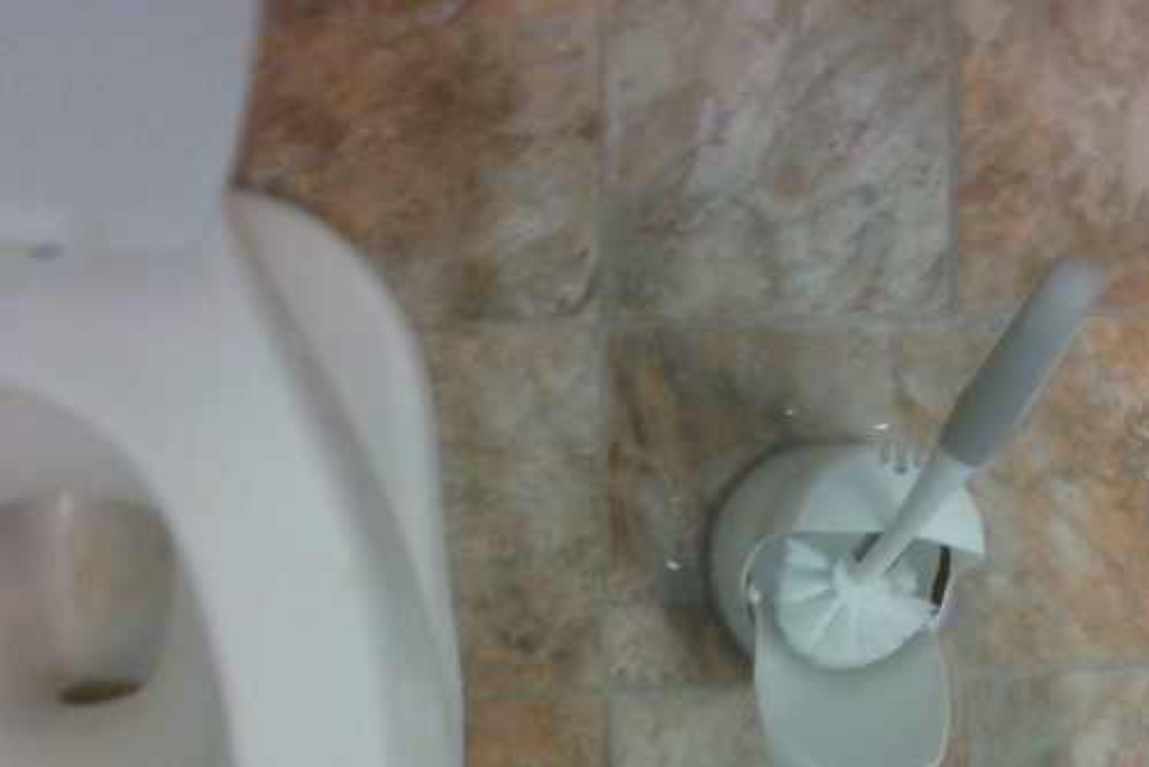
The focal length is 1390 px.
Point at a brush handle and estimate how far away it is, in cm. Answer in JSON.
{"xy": [991, 408], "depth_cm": 42.5}
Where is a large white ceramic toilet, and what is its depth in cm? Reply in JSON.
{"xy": [233, 685], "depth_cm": 38.2}
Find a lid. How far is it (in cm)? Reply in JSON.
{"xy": [120, 90], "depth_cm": 27.8}
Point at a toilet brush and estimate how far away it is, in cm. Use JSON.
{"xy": [846, 611], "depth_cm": 67.1}
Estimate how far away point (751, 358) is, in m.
0.79
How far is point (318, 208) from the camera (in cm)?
77.9
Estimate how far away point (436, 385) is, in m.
0.77
